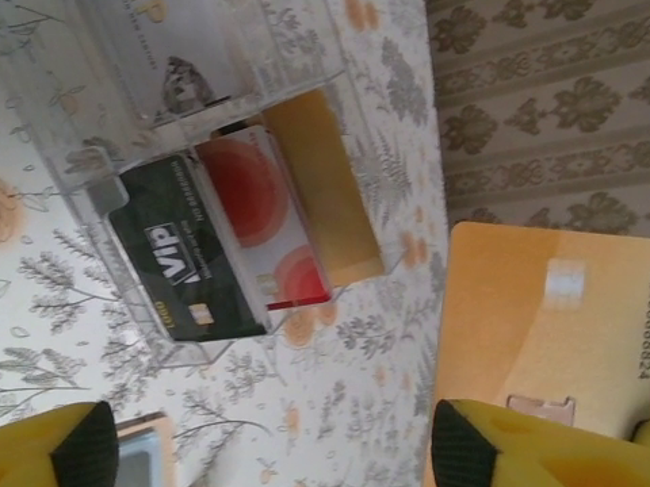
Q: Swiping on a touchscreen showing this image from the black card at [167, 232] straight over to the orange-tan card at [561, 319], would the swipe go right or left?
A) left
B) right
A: B) right
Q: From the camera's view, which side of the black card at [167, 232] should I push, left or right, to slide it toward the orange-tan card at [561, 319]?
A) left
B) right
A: A) left
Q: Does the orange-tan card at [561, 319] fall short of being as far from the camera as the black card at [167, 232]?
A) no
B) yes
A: B) yes
